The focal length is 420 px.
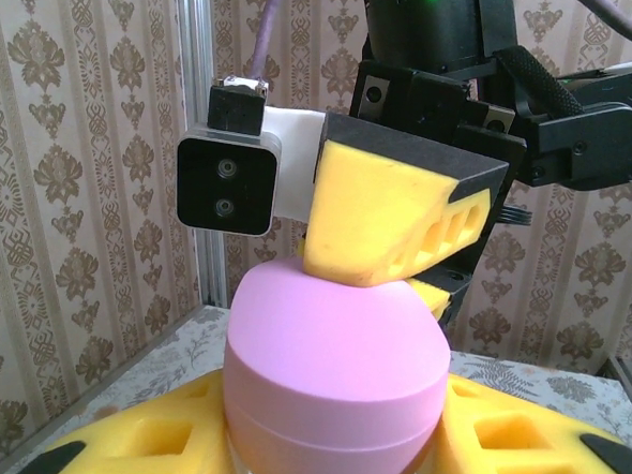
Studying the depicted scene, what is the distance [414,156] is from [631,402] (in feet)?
2.211

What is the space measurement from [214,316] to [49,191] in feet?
1.179

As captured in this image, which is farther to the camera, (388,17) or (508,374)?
(508,374)

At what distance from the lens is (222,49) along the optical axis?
721 millimetres

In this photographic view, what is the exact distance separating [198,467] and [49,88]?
0.573 meters

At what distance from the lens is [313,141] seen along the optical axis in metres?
0.185

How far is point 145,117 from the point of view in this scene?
0.651 meters

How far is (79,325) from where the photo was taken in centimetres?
57.8

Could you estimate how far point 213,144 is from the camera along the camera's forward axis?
0.552 feet

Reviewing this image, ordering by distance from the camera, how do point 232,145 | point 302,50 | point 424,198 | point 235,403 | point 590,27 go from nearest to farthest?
1. point 235,403
2. point 424,198
3. point 232,145
4. point 590,27
5. point 302,50

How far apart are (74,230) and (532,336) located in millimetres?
722

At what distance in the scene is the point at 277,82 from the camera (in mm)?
707

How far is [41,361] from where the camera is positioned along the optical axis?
20.78 inches

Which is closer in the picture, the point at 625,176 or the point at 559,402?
the point at 625,176

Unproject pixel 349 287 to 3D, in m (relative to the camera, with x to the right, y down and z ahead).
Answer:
(0.007, 0.011, 0.087)

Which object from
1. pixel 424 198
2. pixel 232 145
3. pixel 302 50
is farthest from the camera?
pixel 302 50

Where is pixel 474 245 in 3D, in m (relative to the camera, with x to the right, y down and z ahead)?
(0.059, 0.003, 0.155)

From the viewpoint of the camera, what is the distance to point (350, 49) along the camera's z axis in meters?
0.655

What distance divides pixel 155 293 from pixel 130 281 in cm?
6.8

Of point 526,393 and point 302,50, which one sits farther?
point 302,50

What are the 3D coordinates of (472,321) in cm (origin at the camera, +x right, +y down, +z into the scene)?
(27.3, 14.6, 72.0)

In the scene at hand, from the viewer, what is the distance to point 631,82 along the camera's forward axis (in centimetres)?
20.0
